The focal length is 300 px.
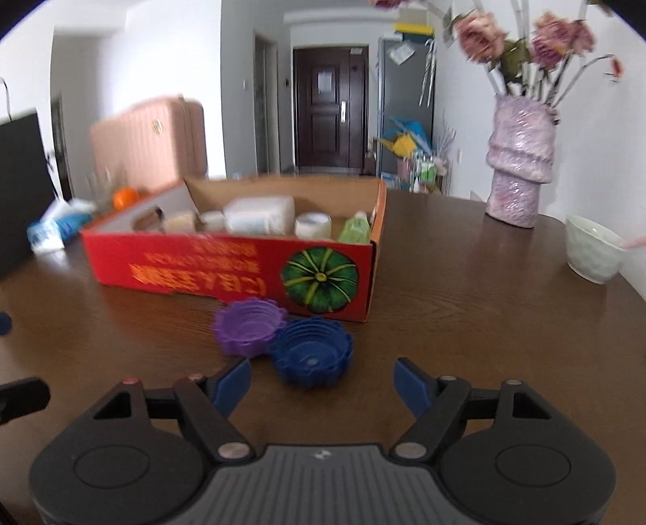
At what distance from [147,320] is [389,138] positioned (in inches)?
113.19

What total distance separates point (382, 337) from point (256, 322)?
0.310 feet

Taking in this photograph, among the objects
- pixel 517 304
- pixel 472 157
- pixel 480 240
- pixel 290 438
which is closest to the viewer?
pixel 290 438

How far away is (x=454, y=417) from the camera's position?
0.224 ft

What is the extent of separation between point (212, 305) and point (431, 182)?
1.88 metres

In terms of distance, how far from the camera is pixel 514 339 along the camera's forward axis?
0.22 m

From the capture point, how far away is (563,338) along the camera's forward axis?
21.3 cm

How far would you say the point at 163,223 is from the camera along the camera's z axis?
384 mm

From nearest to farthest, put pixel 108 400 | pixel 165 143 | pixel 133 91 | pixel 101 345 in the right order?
pixel 108 400 → pixel 101 345 → pixel 165 143 → pixel 133 91

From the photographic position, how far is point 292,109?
4067 mm

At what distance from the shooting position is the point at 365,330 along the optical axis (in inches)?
9.18

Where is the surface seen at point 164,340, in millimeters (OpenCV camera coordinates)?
(-131, 40, 219)

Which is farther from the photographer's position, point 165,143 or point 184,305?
point 165,143

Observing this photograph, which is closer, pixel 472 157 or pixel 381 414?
pixel 381 414

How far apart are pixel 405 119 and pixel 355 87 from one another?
1.87 m

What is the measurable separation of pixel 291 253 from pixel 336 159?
15.440ft

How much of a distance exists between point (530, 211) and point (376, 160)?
2.75m

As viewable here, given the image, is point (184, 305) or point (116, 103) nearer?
point (184, 305)

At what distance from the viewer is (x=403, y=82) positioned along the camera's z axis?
229.6 centimetres

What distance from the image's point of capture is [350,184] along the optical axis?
389 millimetres

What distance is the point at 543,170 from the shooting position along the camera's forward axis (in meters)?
0.38

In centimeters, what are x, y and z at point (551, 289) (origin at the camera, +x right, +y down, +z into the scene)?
(26.9, -0.3, 28.1)

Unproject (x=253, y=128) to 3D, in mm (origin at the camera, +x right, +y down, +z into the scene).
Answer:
(-826, -1905, 3062)
